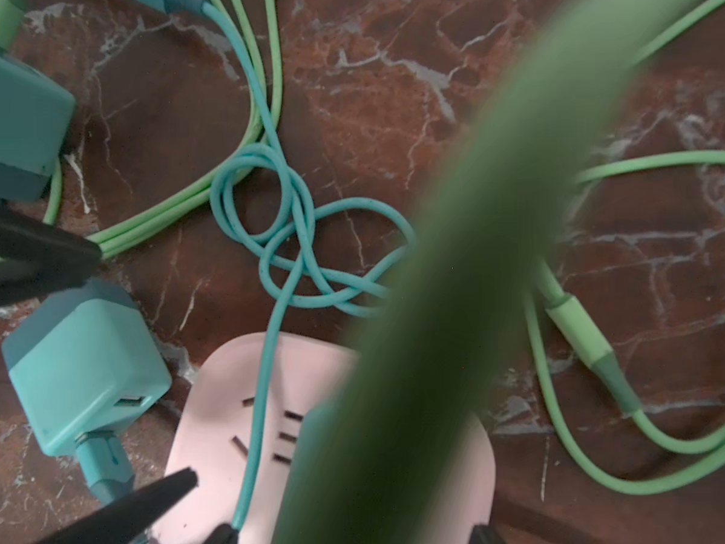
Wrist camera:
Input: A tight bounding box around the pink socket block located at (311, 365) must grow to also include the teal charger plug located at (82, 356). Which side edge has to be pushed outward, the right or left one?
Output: Left
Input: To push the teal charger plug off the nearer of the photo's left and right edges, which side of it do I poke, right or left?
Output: Right
